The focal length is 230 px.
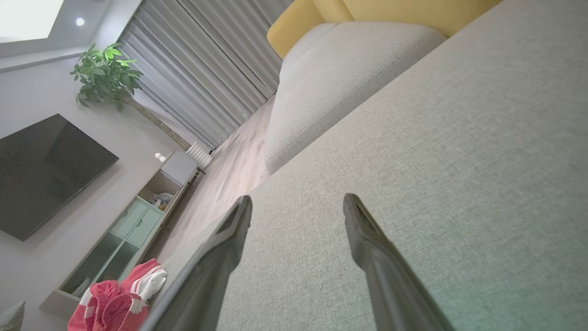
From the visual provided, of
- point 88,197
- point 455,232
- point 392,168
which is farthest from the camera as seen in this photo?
point 88,197

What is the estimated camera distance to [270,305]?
0.217 metres

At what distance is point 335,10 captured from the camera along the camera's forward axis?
1.557m

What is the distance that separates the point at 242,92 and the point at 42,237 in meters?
2.875

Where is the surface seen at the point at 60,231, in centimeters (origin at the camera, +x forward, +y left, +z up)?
(182.8, 196.6, -40.2)

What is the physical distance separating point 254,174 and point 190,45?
2.665m

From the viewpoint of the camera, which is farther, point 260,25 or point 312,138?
point 260,25

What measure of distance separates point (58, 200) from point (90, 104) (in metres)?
1.439

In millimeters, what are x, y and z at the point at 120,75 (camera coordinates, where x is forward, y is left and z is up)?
(2636, 2082, 1303)

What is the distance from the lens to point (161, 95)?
3.549 m

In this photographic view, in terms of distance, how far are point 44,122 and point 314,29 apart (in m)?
2.721

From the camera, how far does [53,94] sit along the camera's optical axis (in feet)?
7.691

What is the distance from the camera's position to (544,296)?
104 millimetres

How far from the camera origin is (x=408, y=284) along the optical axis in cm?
6.8

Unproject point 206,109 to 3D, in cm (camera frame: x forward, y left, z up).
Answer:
(368.1, 143.1, 121.4)

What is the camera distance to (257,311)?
0.224 metres

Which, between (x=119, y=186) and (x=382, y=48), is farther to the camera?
(x=119, y=186)

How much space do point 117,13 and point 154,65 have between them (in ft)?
2.382

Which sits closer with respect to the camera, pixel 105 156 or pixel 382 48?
pixel 382 48

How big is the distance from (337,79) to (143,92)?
3.968 m

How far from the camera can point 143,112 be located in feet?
9.917

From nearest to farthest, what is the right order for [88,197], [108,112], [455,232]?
[455,232] < [88,197] < [108,112]

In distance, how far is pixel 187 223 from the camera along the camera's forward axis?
83.90 inches
